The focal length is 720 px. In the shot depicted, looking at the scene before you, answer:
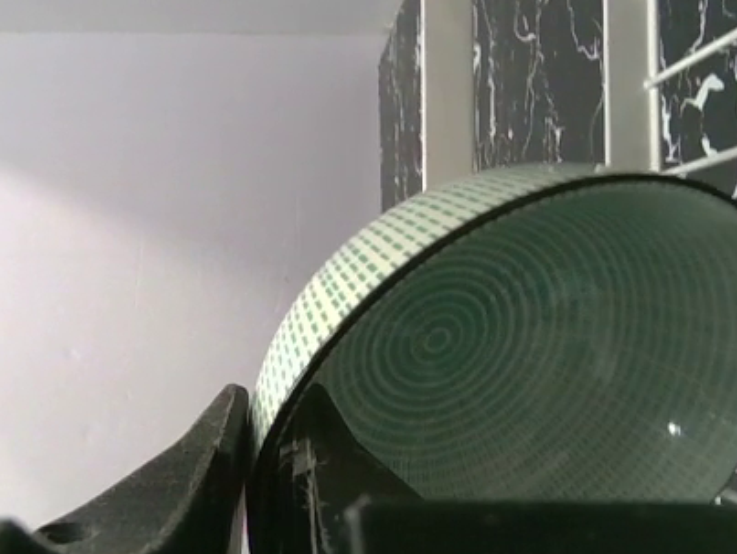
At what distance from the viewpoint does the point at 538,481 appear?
18.1 cm

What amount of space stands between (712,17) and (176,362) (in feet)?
2.625

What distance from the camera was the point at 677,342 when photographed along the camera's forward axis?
0.533 feet

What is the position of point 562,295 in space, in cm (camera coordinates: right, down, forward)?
(4.4, 0.4, 16.7)

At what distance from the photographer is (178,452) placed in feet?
0.322

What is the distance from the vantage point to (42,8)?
856 millimetres

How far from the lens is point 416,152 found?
745mm

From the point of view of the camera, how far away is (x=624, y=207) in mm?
143

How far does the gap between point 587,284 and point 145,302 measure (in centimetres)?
84.4

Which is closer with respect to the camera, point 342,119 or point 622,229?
point 622,229

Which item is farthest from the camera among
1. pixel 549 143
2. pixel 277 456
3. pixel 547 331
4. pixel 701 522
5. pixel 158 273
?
pixel 158 273

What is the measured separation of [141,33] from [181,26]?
0.061m

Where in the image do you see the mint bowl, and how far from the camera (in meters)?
(545,362), 0.177 meters

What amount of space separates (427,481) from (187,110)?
0.849m

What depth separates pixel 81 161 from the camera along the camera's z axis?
3.032 feet

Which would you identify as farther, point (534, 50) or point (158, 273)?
point (158, 273)

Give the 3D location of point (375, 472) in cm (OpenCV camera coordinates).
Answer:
(0.1, 2.6, 9.4)

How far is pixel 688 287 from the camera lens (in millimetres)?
153
